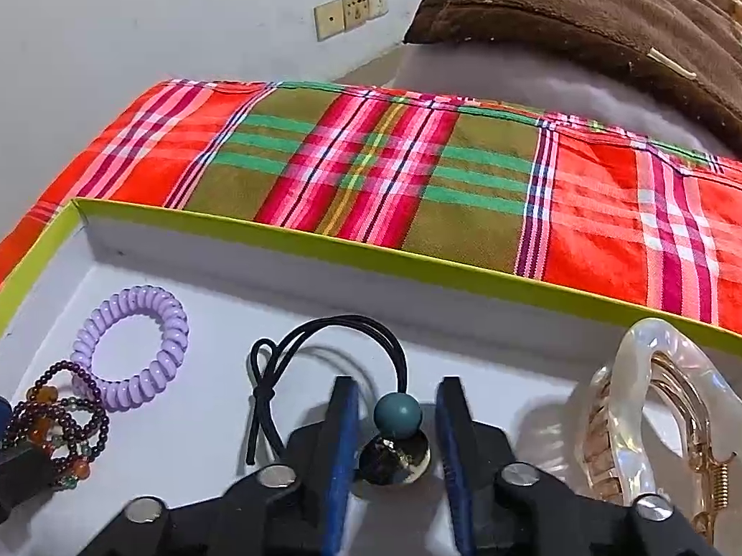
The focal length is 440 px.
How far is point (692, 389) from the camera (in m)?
0.096
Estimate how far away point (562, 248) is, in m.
0.159
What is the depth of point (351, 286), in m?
0.142
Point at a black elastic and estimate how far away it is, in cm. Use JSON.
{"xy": [283, 351], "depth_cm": 14.3}
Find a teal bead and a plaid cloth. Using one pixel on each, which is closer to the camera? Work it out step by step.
Teal bead: pixel (395, 413), depth ≈ 11.2 cm
Plaid cloth: pixel (558, 199), depth ≈ 17.8 cm
Compare the depths: 11.2 < 17.8
Answer: teal bead
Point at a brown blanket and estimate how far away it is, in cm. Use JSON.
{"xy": [677, 24], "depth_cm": 29.1}
